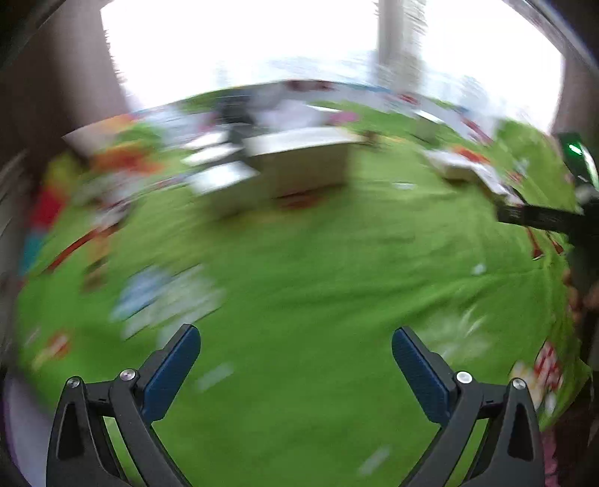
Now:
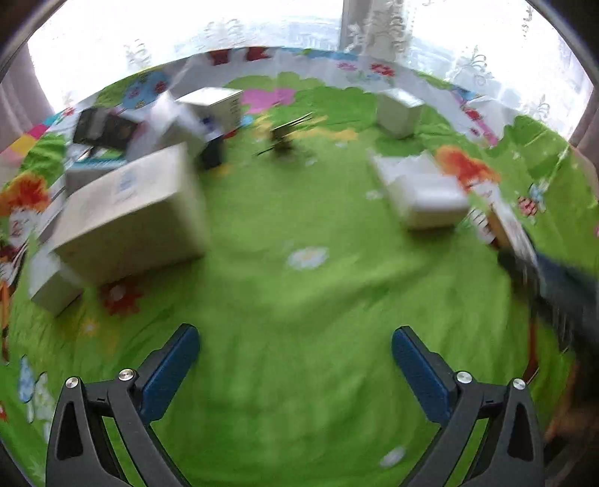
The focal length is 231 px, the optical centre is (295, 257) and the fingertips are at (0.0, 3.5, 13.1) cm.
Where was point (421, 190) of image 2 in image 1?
[448, 159]
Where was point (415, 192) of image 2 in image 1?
[446, 160]
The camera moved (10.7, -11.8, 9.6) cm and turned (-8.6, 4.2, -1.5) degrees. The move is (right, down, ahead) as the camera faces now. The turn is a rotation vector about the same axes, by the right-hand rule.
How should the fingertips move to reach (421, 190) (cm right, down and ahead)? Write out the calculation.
Match in image 1: (448, 159)
Lens distortion: too large to triangulate
Depth by eye ≈ 14.1 cm
Right of the camera ≈ 8.9 cm
Down from the camera ≈ -4.8 cm
Offset = (right, down, depth) − fingertips = (8.9, -4.8, 14.1) − (0.0, 3.5, 13.1) = (8.9, -8.3, 1.0) cm
Between the fingers? no
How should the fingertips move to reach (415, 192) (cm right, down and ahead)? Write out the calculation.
Match in image 1: (446, 160)
Lens distortion: too large to triangulate
Depth by eye ≈ 14.0 cm
Right of the camera ≈ 8.3 cm
Down from the camera ≈ -4.5 cm
Offset = (right, down, depth) − fingertips = (8.3, -4.5, 14.0) − (0.0, 3.5, 13.1) = (8.3, -8.0, 0.9) cm
Between the fingers? no
